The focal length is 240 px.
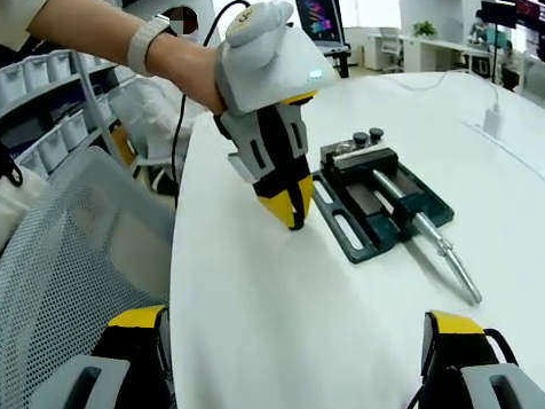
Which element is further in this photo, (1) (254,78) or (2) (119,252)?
(2) (119,252)

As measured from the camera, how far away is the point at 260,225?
27.8 cm

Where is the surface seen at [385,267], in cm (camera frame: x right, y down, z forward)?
(10.3, 5.9, 20.1)

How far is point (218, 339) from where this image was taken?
0.181 metres

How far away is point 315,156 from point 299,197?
14.5cm

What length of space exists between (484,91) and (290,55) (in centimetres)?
91.1

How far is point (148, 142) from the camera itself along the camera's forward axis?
0.934 metres

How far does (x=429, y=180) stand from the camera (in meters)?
0.274

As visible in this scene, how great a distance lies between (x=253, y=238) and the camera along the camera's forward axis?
0.867 ft

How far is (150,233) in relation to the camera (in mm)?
300

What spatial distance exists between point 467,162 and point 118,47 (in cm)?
48.6

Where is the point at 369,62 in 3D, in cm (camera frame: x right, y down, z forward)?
(178.6, -268.2, 374.3)

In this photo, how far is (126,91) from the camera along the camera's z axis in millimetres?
815

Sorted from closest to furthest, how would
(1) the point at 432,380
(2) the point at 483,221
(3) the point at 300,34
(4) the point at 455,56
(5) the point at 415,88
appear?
1. (1) the point at 432,380
2. (3) the point at 300,34
3. (2) the point at 483,221
4. (5) the point at 415,88
5. (4) the point at 455,56

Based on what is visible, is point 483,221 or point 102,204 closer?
point 483,221

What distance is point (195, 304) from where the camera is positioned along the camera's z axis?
213 millimetres

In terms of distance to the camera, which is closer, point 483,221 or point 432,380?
point 432,380

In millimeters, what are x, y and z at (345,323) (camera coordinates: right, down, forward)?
(57, 96, 172)

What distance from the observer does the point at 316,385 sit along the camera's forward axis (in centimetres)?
13.8

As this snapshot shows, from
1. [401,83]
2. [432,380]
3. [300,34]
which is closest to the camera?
[432,380]

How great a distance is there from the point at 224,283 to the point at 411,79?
86.8 cm

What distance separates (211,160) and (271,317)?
31.5 centimetres

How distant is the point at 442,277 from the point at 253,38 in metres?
0.240
